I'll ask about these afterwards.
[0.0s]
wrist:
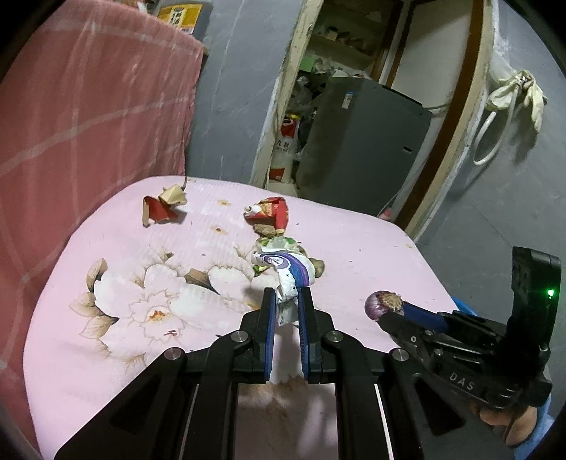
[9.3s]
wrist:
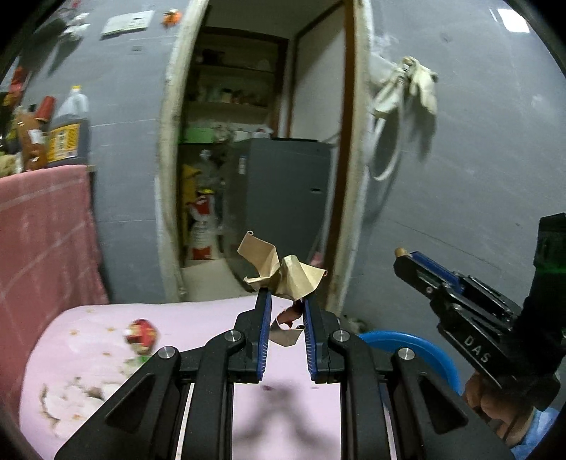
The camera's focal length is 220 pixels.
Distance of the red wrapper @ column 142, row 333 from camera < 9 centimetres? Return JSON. {"result": false}
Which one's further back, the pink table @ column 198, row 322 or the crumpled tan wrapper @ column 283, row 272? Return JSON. {"result": "pink table"}
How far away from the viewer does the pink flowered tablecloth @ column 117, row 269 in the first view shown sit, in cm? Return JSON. {"result_cm": 13.2}
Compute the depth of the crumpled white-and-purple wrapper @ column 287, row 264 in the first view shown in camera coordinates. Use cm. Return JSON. {"result_cm": 11.9}
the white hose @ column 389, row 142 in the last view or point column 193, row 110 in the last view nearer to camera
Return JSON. {"result": "white hose @ column 389, row 142 in the last view"}
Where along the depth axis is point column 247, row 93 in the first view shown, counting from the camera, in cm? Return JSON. {"result_cm": 48.7}
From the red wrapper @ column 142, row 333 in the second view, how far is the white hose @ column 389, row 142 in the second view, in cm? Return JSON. {"result_cm": 96.3}
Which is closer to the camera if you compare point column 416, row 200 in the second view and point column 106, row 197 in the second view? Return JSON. {"result": "point column 106, row 197 in the second view"}
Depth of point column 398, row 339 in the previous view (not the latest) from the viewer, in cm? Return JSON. {"result_cm": 15.2}
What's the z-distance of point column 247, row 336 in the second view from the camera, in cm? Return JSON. {"result_cm": 8.1}
